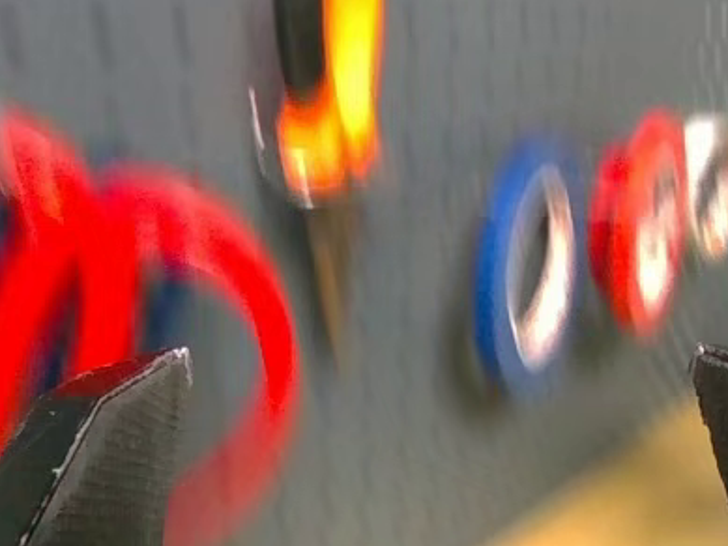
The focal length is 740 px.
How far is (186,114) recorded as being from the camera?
0.23 m

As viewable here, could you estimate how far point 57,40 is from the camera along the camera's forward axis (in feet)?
0.66

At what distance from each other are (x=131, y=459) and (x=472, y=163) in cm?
27.4

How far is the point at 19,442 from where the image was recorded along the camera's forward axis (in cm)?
7.1

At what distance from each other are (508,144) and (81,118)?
20.7 centimetres

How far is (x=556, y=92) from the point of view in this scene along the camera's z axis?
37.6cm

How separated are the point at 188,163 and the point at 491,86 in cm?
16.6

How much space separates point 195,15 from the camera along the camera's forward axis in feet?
0.74

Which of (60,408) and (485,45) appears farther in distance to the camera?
(485,45)

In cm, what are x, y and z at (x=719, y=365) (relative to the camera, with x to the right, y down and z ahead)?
(4.8, 1.3, 9.8)

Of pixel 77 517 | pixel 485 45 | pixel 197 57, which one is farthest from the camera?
pixel 485 45

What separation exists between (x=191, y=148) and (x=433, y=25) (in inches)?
5.07

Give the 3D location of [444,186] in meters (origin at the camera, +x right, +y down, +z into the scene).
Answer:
(0.035, -0.038, 0.324)

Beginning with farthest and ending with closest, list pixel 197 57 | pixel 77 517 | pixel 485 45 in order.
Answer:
pixel 485 45 > pixel 197 57 > pixel 77 517

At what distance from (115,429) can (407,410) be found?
27.9 centimetres

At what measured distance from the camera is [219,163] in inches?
9.28

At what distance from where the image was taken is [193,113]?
0.23 meters

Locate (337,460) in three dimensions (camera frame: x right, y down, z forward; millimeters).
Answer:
(-12, 84, 325)

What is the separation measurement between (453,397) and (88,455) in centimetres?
31.2

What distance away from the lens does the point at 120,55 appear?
8.38 inches

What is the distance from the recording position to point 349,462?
33.0 cm

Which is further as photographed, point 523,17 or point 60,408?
point 523,17
